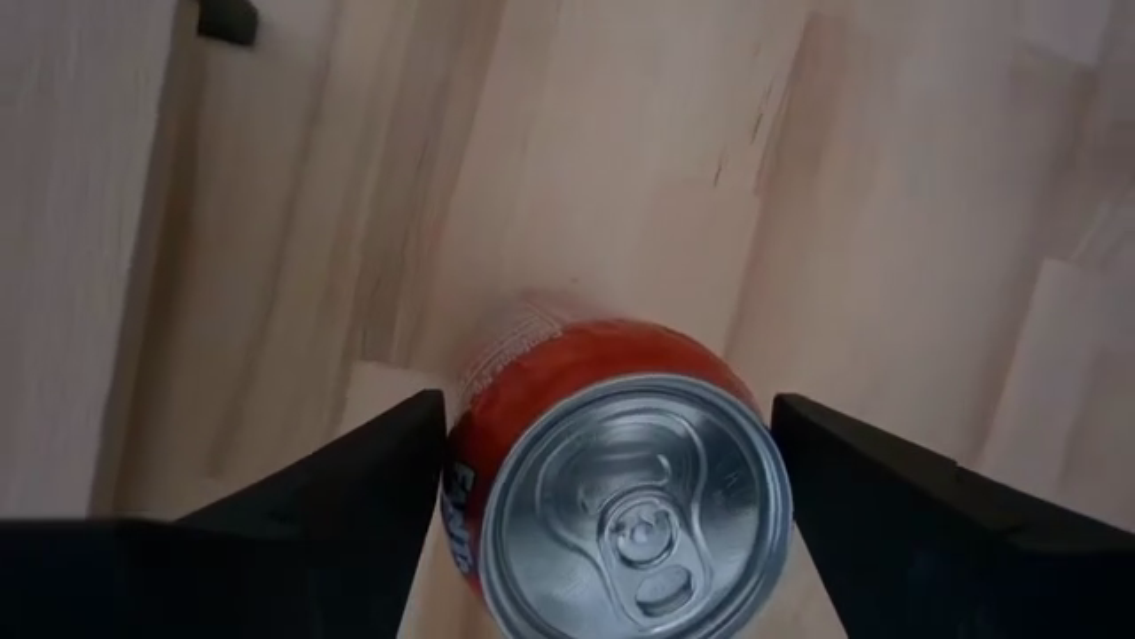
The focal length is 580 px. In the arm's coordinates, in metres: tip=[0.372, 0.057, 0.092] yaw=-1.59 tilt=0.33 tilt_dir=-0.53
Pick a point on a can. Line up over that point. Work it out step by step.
Can: pixel (616, 499)
Going straight down, the gripper lands at: (624, 424)
Gap right in the picture ~ -0.006 m
Gap up in the picture ~ -0.008 m
Picture right, in the arm's axes = (cos(yaw), sin(yaw)) = (cos(-1.59), sin(-1.59)) = (-0.019, -1.000)
Picture up, in the arm's axes = (-sin(yaw), cos(yaw)) = (1.000, -0.019)
Move = gap right * picture right + gap up * picture up = -0.006 * (-0.019, -1.000) + (-0.008) * (1.000, -0.019) = (-0.008, 0.006) m
Goal = tip + move = (0.372, 0.057) + (-0.008, 0.006) = (0.364, 0.063) m
Length of the move = sqrt((-0.008)**2 + 0.006**2) = 0.010 m
Lined up before moving (within 0.02 m)? 0.010 < 0.02, so yes
